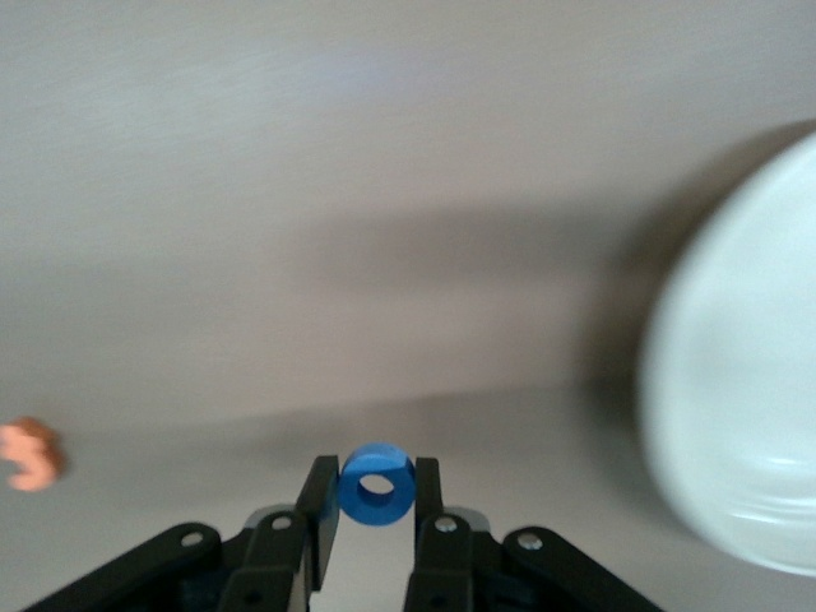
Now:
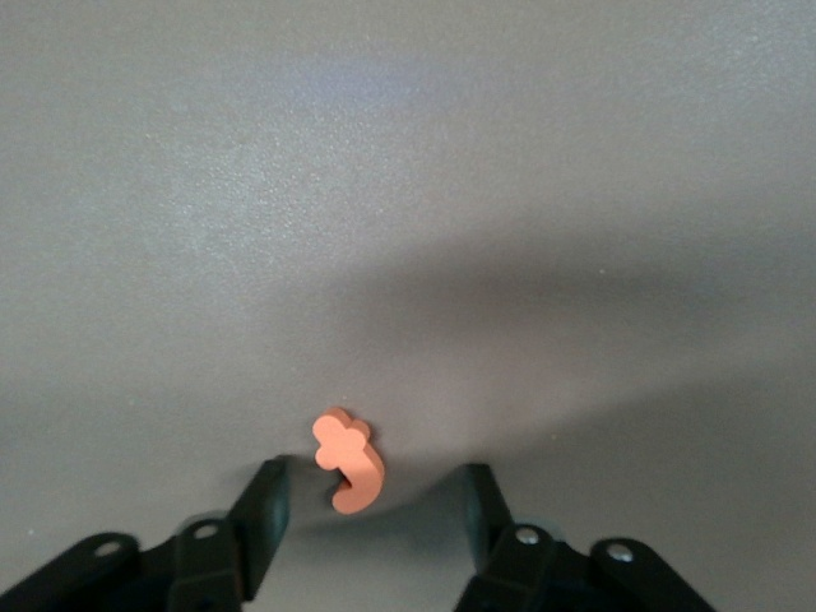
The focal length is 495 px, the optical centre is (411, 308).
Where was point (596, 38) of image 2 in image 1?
[225, 203]
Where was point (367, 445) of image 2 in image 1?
[45, 447]
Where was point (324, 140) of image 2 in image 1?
[22, 232]
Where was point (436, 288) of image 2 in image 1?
[104, 349]
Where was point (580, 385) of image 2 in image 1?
[202, 427]
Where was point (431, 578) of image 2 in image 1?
[95, 535]
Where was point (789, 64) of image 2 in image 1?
[352, 249]
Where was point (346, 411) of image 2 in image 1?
[35, 420]
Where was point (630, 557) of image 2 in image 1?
on the gripper
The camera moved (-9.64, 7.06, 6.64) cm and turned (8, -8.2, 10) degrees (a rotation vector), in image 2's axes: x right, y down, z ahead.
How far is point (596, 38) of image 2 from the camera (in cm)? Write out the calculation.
In image 1: (225, 203)
Lens distortion: small
With the camera's turn undone = (225, 203) rotated by (-8, 8.2, -10) degrees = (296, 302)
Shift in x = 296 - 596 = -300 px
Pixels from centre = 296 - 411 = -115 px
Depth = (focal length × move right - pixels from centre × move ahead) / shift = (495 × (-9.64) - (-115) × 6.64) / (-300) = (-4771.8 - (-763.6)) / (-300) = -4008.2 / (-300) = 13.4 cm
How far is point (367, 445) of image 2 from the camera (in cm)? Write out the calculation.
In image 1: (45, 447)
Lens distortion: small
With the camera's turn undone = (45, 447) rotated by (-8, 8.2, -10) degrees = (161, 564)
Shift in x = 161 - 367 = -206 px
Pixels from centre = 161 - 411 = -250 px
Depth = (focal length × move right - pixels from centre × move ahead) / shift = (495 × (-9.64) - (-250) × 6.64) / (-206) = (-4771.8 - (-1660)) / (-206) = -3111.8 / (-206) = 15.1 cm
